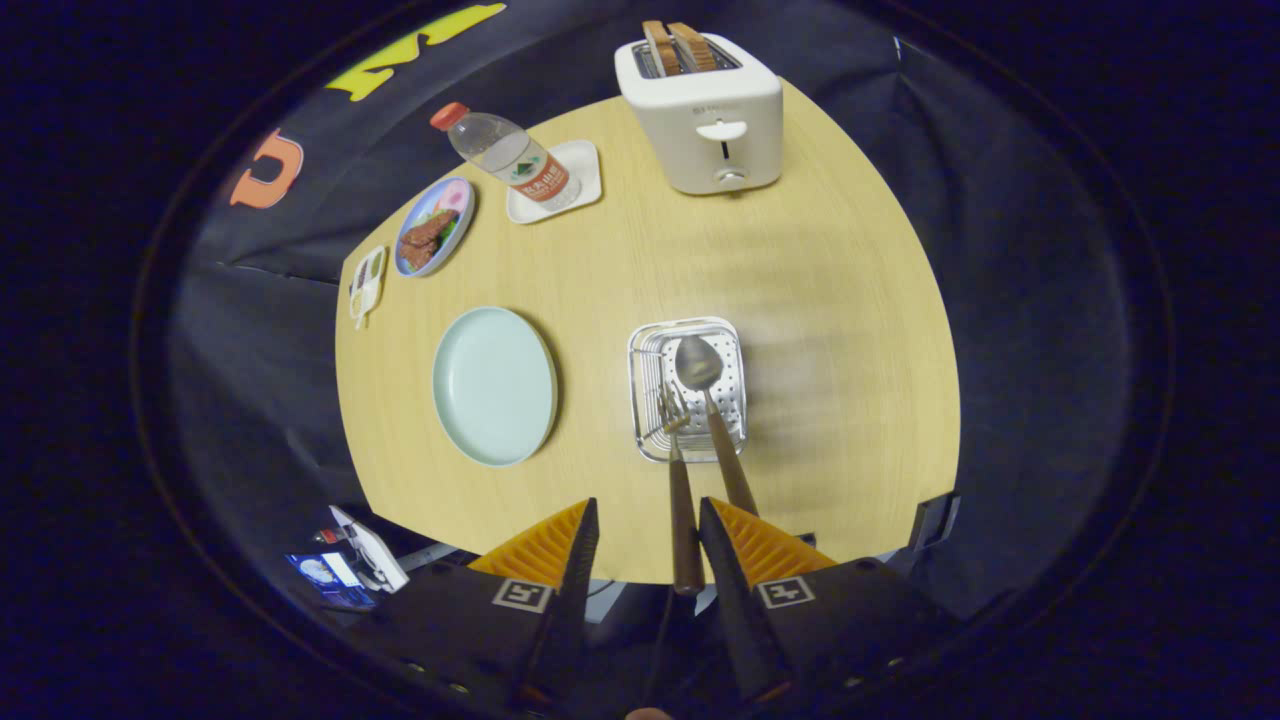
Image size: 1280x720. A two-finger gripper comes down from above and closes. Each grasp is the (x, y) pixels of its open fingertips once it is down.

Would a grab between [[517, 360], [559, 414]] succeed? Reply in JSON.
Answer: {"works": false, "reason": "too_narrow"}

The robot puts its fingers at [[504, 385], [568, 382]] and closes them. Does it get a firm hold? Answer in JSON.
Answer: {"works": true}

